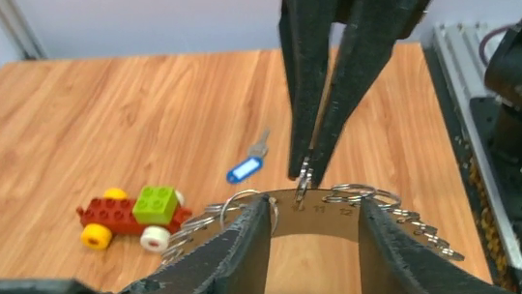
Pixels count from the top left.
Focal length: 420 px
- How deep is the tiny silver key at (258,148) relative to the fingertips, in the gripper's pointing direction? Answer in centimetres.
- Close to 25.3 cm.
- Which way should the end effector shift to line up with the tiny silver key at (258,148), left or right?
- left
